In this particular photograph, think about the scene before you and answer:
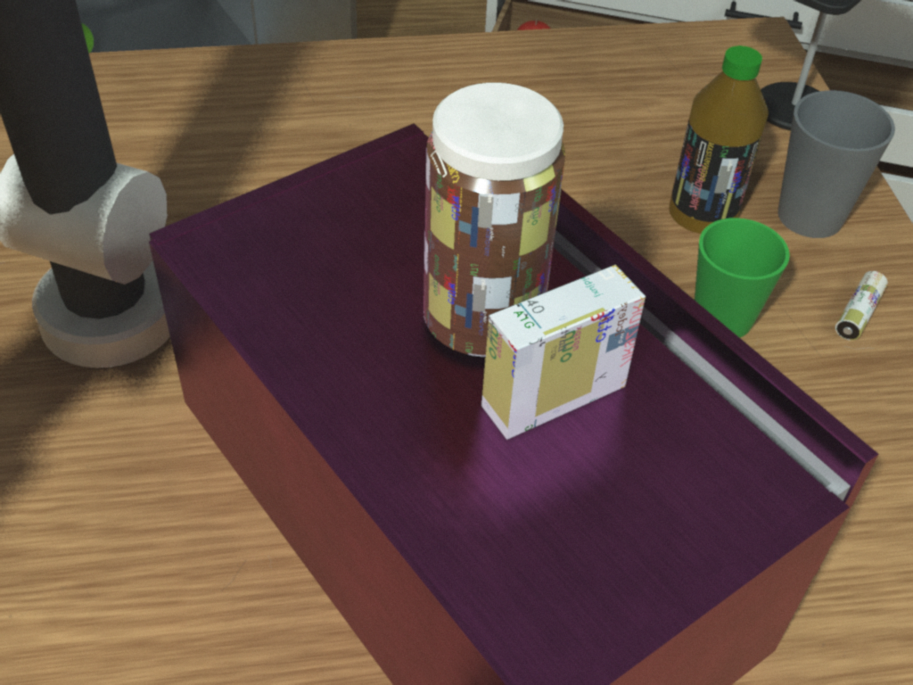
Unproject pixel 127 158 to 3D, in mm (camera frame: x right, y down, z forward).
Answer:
(-308, -172, 1058)

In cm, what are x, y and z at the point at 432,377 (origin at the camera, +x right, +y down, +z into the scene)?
(-1.4, 2.1, 67.1)

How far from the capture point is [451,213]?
60.3cm

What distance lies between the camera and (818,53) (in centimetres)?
176.5

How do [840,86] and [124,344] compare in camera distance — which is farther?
[840,86]

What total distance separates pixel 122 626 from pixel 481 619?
0.957 ft

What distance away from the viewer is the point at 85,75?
73.5cm

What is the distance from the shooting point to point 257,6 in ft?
7.615

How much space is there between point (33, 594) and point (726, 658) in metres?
0.449

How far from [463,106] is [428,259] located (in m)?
0.095

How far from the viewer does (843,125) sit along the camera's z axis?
100.0cm

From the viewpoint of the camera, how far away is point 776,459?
0.639m

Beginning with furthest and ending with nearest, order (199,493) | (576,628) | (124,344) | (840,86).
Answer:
1. (840,86)
2. (124,344)
3. (199,493)
4. (576,628)

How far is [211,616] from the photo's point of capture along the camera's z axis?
745 mm

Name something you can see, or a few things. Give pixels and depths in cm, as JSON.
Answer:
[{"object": "bottle", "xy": [720, 144], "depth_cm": 94.2}, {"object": "battery", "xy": [861, 305], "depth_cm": 93.2}]

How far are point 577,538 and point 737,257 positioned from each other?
0.410 meters

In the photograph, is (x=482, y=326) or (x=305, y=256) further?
(x=305, y=256)

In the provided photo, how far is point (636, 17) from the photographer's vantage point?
176.6cm
